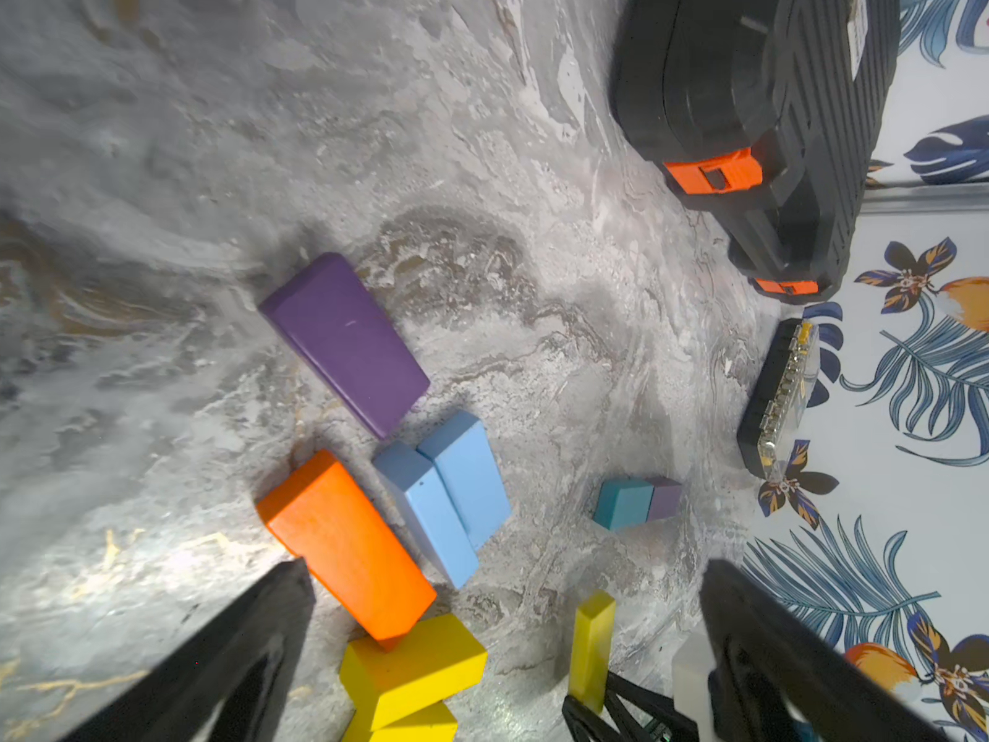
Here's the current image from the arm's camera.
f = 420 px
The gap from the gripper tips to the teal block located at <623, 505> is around 23.6 cm.
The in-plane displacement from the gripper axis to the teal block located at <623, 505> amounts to 8.7 cm right and 14.6 cm down.
